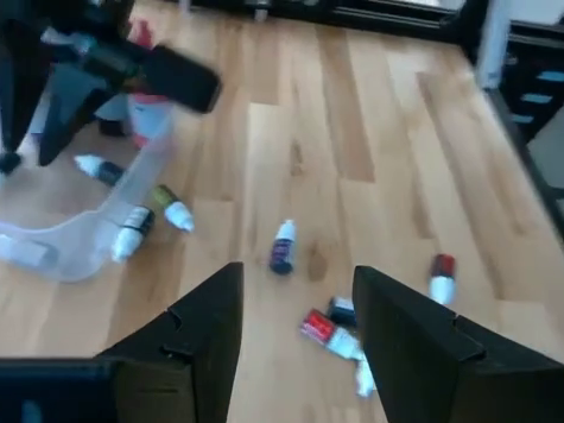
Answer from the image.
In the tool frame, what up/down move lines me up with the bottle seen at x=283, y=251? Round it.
8cm down
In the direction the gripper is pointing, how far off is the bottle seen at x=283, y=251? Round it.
approximately 20cm
